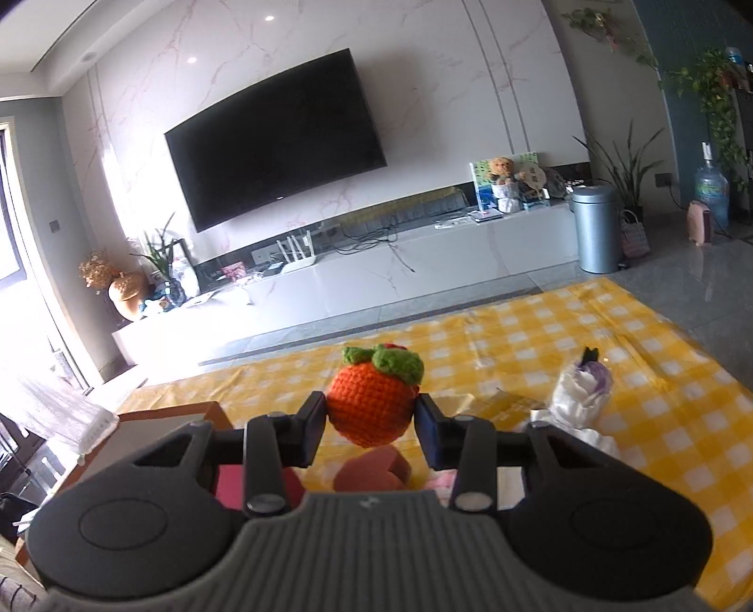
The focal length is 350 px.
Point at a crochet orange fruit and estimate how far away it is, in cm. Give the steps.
Location: (372, 394)
Opposite edges: (359, 445), (385, 344)
Size in pixels = √((385 − 359)² + (445 − 344)²) = 104 px
Actual size ≈ 4.1 cm
Distance = focal length × actual size ÷ size in pixels = 350 × 4.1 ÷ 104 = 13.8 cm
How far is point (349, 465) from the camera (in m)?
0.323
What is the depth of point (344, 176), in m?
1.650
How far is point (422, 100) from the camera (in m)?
1.536
